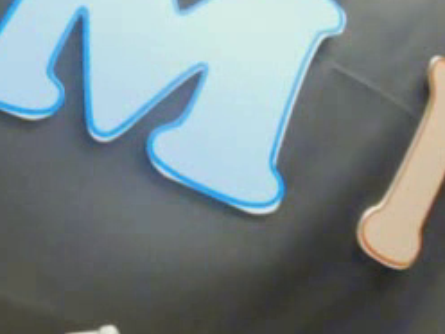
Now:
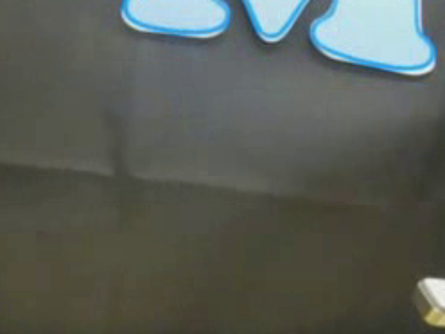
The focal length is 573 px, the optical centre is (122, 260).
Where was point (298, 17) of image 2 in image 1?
[140, 118]
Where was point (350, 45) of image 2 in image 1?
[188, 165]
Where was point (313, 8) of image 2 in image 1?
[160, 112]
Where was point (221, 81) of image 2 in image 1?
[30, 172]
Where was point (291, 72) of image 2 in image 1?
[113, 181]
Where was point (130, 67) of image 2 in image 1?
out of view
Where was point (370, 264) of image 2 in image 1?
out of view
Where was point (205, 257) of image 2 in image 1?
out of view
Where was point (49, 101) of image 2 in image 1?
out of view
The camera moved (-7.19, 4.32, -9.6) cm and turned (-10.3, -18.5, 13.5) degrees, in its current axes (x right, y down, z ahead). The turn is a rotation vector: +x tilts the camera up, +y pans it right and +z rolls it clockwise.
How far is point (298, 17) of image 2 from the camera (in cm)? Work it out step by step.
Match in image 1: (140, 118)
Lens distortion: too large to triangulate
Estimated depth ≈ 67.0 cm
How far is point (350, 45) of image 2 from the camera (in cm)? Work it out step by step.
Match in image 1: (188, 165)
Lens distortion: too large to triangulate
Estimated depth ≈ 67.3 cm
